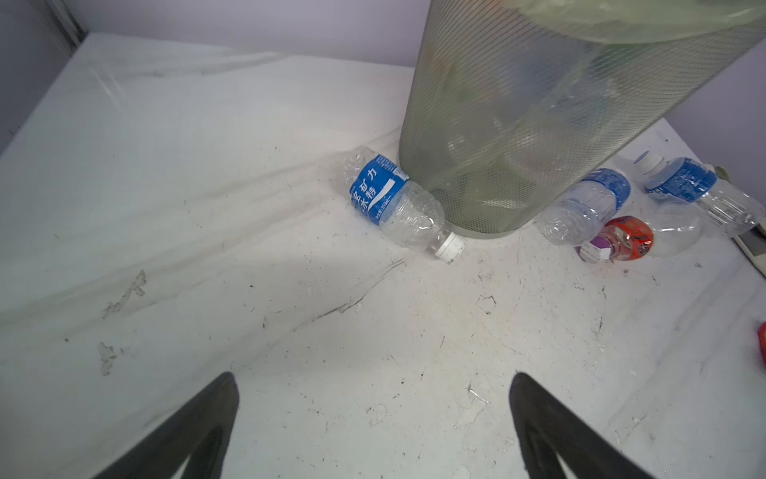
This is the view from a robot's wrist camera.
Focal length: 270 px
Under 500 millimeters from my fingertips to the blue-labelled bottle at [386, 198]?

Yes.

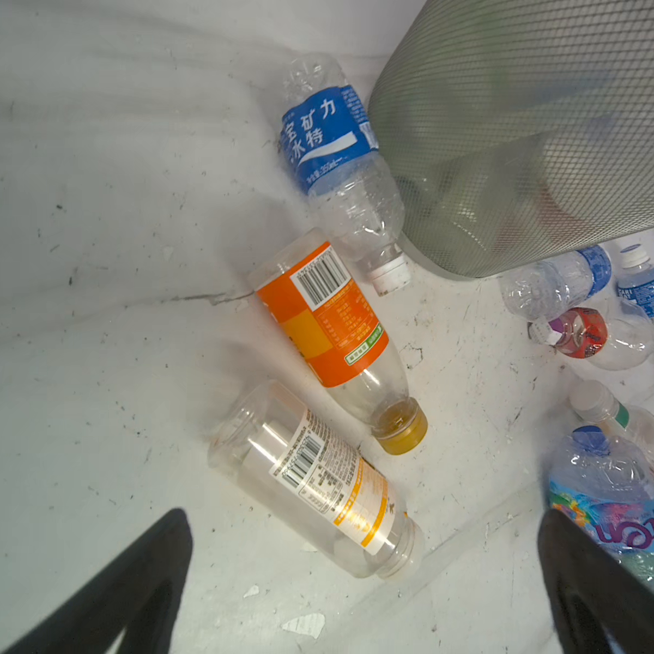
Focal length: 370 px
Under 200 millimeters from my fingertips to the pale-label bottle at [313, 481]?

Yes.

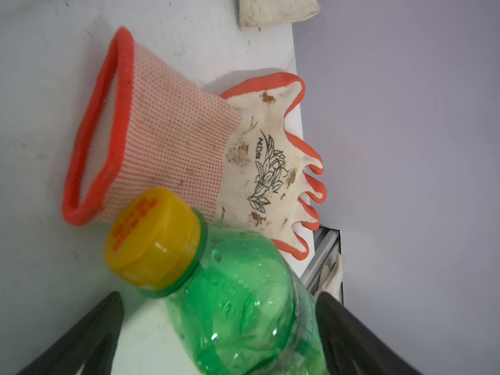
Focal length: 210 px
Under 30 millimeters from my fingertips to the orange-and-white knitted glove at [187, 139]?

No.

